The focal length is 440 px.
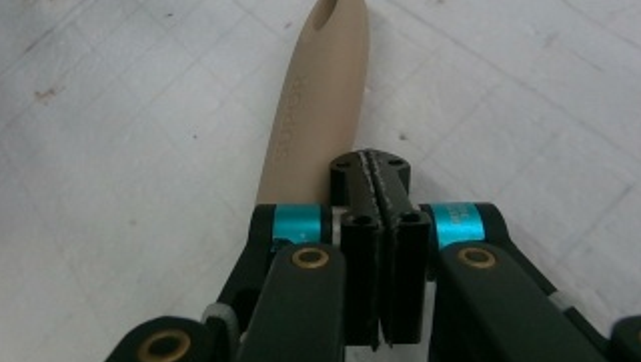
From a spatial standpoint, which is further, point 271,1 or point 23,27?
point 23,27

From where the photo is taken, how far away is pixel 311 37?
0.10 metres

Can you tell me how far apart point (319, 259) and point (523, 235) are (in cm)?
5.7

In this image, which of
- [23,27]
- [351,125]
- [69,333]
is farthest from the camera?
[23,27]

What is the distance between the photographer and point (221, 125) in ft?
0.43

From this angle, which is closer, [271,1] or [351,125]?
[351,125]

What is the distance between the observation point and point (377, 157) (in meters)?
0.09

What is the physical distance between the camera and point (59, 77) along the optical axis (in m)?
0.16

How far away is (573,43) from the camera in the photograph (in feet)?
0.36

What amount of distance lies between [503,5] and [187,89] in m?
0.10

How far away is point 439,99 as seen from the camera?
11.6cm

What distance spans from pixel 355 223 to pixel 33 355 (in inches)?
4.32

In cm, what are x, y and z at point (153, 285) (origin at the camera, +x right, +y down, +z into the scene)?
(-4.6, 2.9, 12.1)

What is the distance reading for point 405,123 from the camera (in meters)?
0.12

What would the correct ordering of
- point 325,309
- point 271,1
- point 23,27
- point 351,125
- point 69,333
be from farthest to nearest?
point 23,27 > point 271,1 > point 69,333 > point 351,125 > point 325,309

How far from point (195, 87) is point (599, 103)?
4.51 inches

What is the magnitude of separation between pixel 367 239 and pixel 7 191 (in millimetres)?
137

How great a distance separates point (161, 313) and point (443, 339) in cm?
8.0

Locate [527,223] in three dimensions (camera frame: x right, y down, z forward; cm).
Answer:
(4.8, 1.0, 10.0)

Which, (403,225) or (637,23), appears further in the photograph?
(637,23)

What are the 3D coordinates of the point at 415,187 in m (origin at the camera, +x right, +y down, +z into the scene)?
(0.024, 0.001, 0.110)

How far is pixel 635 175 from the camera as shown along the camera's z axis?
0.319 feet

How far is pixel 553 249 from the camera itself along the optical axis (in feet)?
0.32
